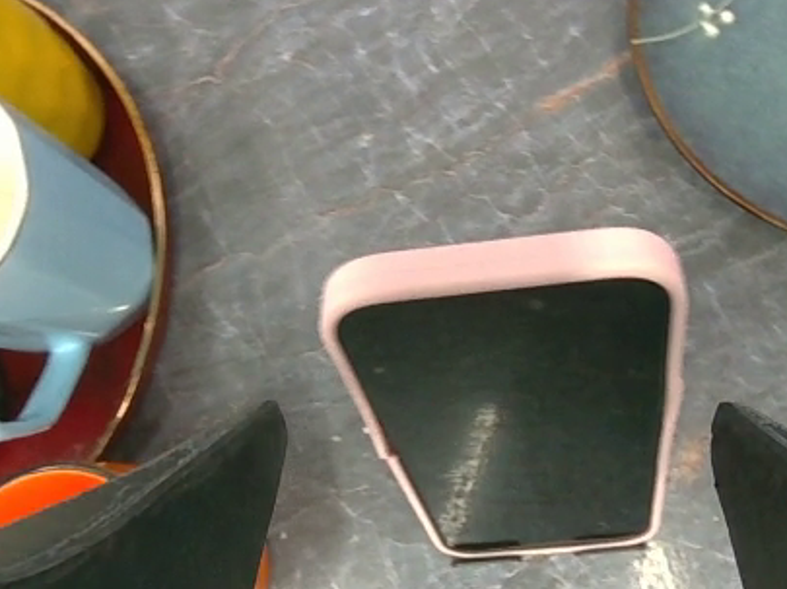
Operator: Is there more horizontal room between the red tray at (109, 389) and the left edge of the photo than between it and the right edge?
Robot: no
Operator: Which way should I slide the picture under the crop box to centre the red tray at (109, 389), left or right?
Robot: right
